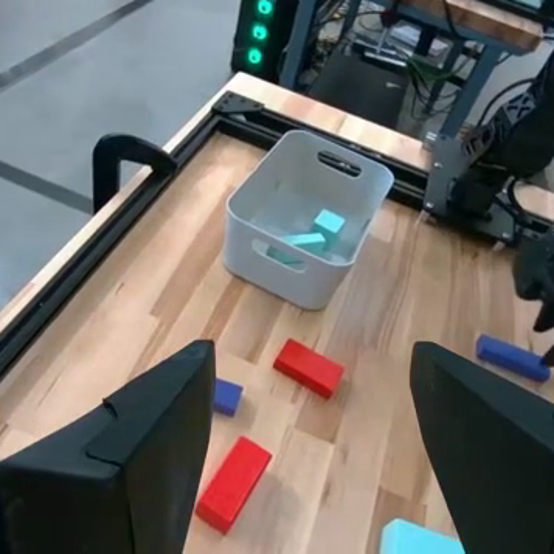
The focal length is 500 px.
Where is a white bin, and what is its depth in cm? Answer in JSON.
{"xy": [295, 186], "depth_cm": 63.0}
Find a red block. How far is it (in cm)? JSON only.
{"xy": [247, 460], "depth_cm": 38.1}
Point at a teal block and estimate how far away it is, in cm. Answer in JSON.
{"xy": [329, 222], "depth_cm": 58.7}
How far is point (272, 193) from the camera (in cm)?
60.9
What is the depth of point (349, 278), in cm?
57.8
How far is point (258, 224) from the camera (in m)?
0.589
